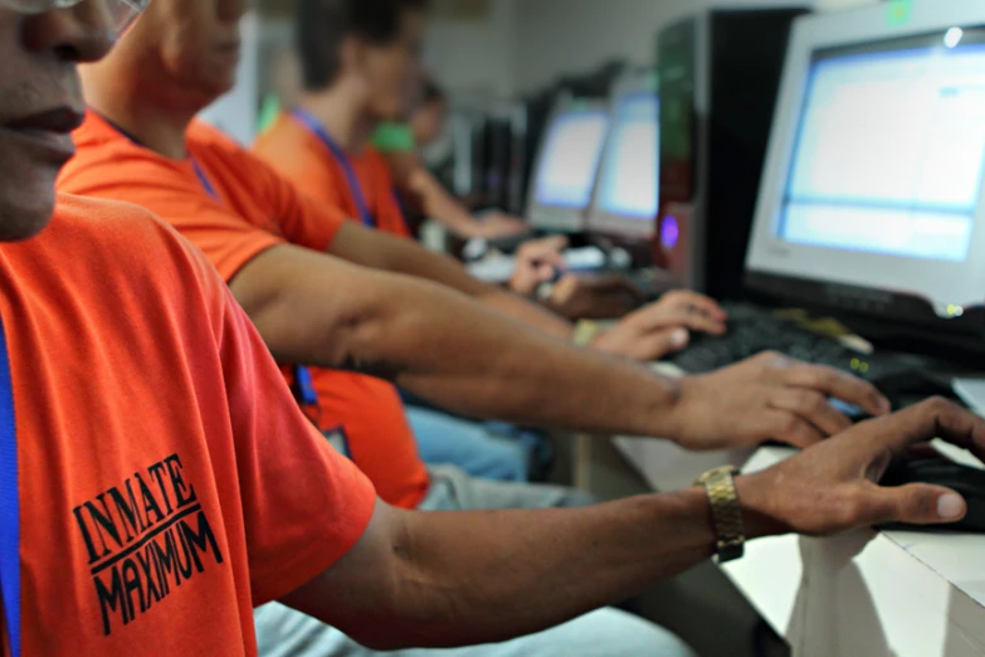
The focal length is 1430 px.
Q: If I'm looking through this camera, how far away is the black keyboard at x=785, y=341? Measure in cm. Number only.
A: 151.4
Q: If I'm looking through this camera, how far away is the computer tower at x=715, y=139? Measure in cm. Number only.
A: 188.5
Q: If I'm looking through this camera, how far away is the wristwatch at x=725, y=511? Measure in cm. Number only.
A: 113.1
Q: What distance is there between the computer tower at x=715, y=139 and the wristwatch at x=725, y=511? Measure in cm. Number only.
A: 85.8
